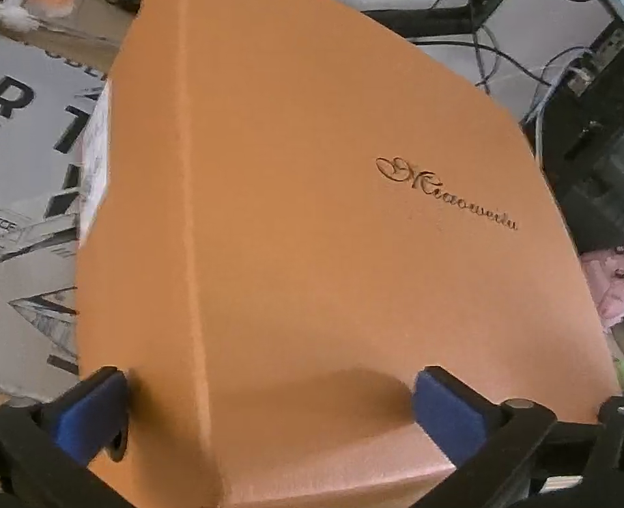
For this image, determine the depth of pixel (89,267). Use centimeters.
Depth: 20.7cm.
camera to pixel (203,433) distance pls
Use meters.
Depth: 0.105m.
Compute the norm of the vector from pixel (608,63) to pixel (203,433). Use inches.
About 35.0in.
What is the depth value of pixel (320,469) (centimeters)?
It's about 11.7cm away.
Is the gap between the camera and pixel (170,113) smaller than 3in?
no
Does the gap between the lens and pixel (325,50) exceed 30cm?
no
